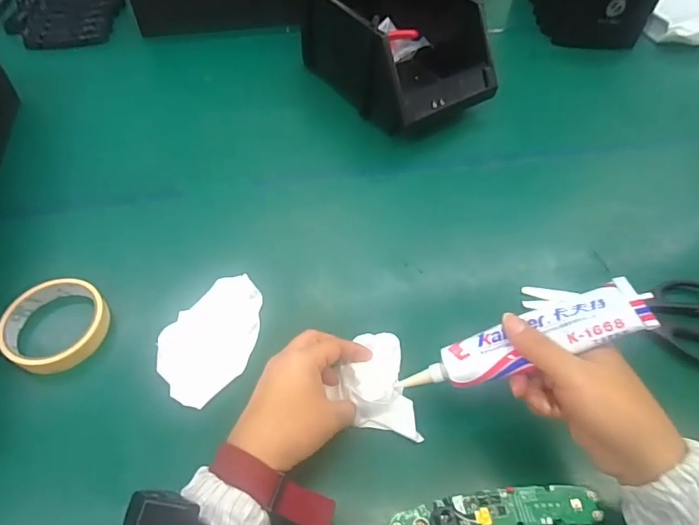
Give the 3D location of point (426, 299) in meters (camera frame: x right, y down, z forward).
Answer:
(0.076, 0.037, 0.458)

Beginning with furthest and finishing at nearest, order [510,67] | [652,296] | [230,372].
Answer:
[510,67]
[652,296]
[230,372]

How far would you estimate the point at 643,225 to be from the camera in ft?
1.682

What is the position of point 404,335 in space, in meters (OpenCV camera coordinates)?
(0.052, 0.069, 0.438)

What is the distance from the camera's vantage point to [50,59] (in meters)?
0.677

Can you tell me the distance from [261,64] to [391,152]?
0.258 metres

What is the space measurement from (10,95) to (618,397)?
2.470ft

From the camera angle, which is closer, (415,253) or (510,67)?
(415,253)

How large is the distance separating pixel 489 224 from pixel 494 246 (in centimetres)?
3.1

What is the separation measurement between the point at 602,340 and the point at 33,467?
17.44 inches

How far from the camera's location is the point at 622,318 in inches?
11.69

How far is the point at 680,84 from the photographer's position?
665 mm

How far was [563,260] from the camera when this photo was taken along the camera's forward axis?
48.6 cm

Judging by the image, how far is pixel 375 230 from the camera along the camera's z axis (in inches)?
20.03

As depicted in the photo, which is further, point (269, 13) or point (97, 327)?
point (269, 13)

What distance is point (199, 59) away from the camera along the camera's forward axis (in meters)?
0.698

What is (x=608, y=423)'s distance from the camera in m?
0.285

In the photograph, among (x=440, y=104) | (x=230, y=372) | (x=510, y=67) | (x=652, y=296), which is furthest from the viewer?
(x=510, y=67)

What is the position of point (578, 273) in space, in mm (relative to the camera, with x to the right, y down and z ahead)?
(231, 12, 476)

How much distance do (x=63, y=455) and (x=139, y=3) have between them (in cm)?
62.3

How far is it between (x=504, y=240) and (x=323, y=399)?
284mm

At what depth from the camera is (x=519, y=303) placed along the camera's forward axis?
1.483 feet

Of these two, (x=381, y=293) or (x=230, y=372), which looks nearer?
(x=230, y=372)
